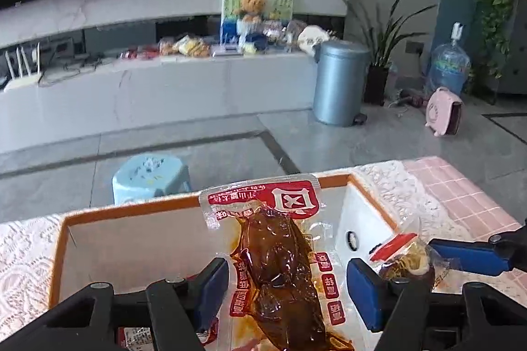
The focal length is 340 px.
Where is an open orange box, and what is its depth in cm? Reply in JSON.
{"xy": [129, 215], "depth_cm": 28.5}
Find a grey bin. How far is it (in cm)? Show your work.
Position in the image: (340, 82)
Opposite edges: (316, 81), (365, 85)
Apparent size = √((365 - 316)² + (85 - 81)²) = 49 px
Actual size ≈ 24.4 cm
Distance = focal length · actual size / apparent size = 340 · 24.4 / 49 = 169.3 cm
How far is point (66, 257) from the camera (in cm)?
24.4
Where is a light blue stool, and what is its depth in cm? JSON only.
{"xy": [150, 176], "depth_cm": 97.2}
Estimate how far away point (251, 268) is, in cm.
14.7
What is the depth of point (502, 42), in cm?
206.2
